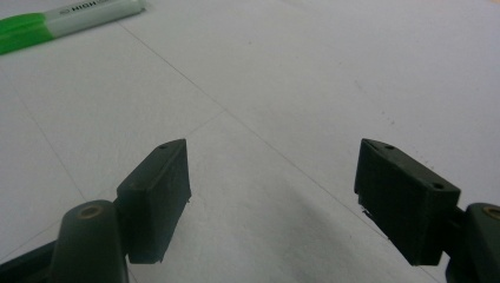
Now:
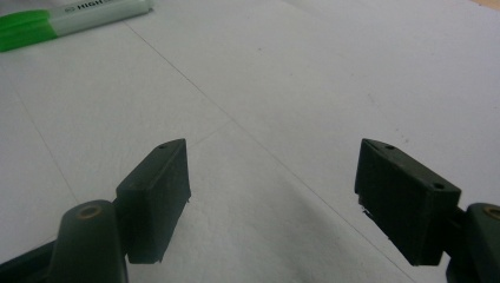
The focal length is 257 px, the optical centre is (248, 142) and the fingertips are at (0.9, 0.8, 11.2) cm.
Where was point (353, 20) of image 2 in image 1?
[340, 12]
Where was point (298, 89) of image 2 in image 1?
[288, 78]
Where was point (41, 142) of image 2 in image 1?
[42, 136]
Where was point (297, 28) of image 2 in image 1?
[286, 22]
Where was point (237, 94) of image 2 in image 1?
[229, 86]
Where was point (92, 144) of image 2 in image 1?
[91, 137]
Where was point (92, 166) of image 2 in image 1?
[92, 157]
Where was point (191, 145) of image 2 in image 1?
[186, 134]
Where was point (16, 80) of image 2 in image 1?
[16, 80]
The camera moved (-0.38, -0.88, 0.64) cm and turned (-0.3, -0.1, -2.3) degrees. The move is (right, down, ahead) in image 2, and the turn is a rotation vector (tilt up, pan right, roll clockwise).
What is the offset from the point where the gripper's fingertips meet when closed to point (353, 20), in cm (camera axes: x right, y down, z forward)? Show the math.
Same point in image 1: (340, 12)
Lens distortion: small
Corrected for the turn = (340, 12) rotated by (0.3, 0.1, 2.3) degrees = (346, 14)
Disparity in x = 346 - 353 = -7 px, too small to triangulate
Depth: about 23.8 cm
Right of the camera = (x - centre x) * depth / focal length = (353 - 248) * 23.8 / 257 = 9.7 cm
Down from the camera = (y - centre y) * depth / focal length = (20 - 142) * 23.8 / 257 = -11.3 cm
Offset = (right, down, depth) - fingertips = (9.7, -11.3, 23.8) - (0.9, 0.8, 11.2) = (8.8, -12.1, 12.6) cm
Is that point where the fingertips would close? no
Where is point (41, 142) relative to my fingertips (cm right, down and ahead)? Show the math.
Same point in image 1: (42, 136)
Lens distortion: small
Corrected for the turn = (42, 136) rotated by (0.3, 0.1, 2.3) degrees = (43, 126)
Disparity in y = 126 - 142 = -16 px
Pixels from centre = 126 - 142 = -16 px
Depth = (focal length * move down - pixels from centre * move ahead) / disparity = (257 * (-0.88) - (-16) * 0.64) / (-16) = (-226.16 - (-10.24)) / (-16) = -215.92 / (-16) = 13.5 cm
Right of the camera = (x - centre x) * depth / focal length = (41 - 248) * 13.5 / 257 = -10.9 cm
Down from the camera = (y - centre y) * depth / focal length = (142 - 142) * 13.5 / 257 = 0.0 cm
Offset = (right, down, depth) - fingertips = (-10.9, 0.0, 13.5) - (0.9, 0.8, 11.2) = (-11.8, -0.8, 2.3) cm
Is that point where the fingertips would close? no
